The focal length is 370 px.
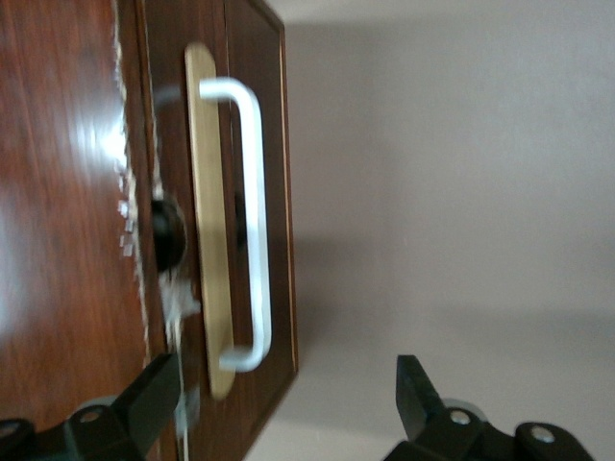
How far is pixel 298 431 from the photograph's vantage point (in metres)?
0.40

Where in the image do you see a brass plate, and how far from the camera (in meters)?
[207,240], 0.209 meters

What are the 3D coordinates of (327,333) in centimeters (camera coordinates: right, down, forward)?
(1.7, 10.0, 37.6)

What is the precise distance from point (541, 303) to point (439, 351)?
96mm

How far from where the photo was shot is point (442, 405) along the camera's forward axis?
0.12 metres

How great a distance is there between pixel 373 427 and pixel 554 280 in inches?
8.68

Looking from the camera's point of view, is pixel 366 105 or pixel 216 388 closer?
pixel 216 388

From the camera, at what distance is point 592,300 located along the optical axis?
303 millimetres

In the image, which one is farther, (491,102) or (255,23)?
(491,102)

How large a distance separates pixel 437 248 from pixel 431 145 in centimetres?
9.1

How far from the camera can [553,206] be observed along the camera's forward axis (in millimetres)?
303

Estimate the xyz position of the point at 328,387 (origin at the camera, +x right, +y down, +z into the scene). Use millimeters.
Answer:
(18, 158, 383)

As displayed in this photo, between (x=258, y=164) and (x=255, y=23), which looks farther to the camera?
(x=255, y=23)

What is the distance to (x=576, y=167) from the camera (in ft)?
0.97

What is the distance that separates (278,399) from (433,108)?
290 mm

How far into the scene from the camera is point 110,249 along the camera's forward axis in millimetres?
174

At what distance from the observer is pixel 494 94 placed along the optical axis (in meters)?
0.31

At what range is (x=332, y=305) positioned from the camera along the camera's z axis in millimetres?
370
